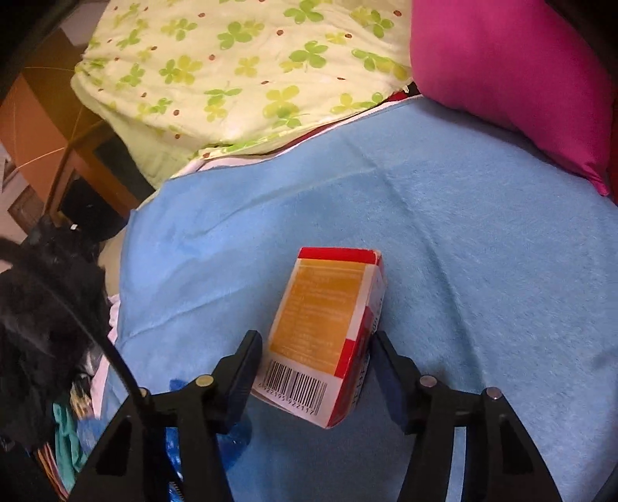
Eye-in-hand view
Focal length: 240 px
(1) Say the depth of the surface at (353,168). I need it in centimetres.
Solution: 24.8 centimetres or so.
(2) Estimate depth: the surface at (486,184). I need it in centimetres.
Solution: The depth is 15.3 centimetres.
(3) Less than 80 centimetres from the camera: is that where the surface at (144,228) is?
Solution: yes
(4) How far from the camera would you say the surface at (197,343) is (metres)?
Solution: 0.213 metres.
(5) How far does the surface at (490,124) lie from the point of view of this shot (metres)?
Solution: I'd say 0.193 metres.
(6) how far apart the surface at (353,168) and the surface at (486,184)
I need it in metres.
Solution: Roughly 0.145 metres.
